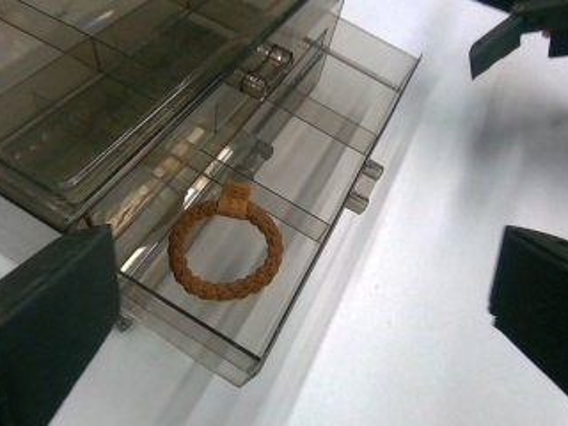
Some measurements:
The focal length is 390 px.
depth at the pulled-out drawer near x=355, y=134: 0.295 m
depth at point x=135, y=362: 0.183 m
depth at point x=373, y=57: 0.262 m
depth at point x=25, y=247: 0.149 m
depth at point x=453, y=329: 0.228 m
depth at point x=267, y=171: 0.260 m
